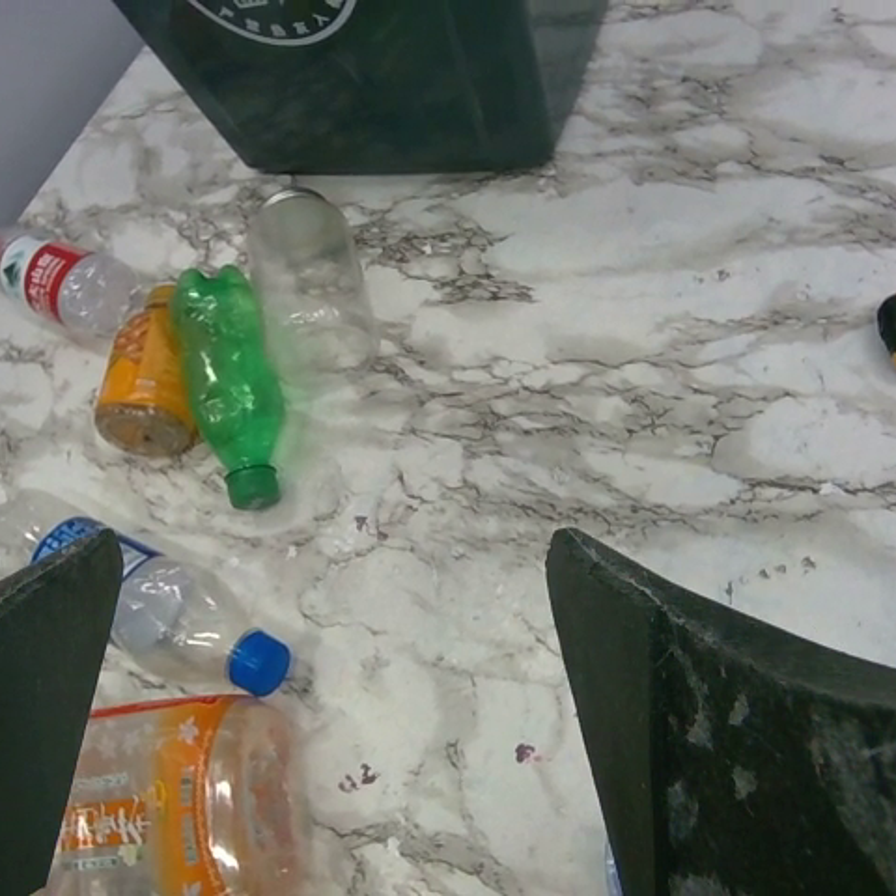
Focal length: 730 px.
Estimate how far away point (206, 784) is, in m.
0.32
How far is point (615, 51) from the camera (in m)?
0.51
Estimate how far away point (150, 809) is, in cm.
32.4
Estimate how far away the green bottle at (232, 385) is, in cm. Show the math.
True size ≈ 15.6 cm
Endpoints: (205, 275), (263, 507)
Apparent size = √((263 - 205)² + (507 - 275)²) = 239 px
Distance = focal length × true size / apparent size = 730 × 15.6 / 239 = 47.6 cm
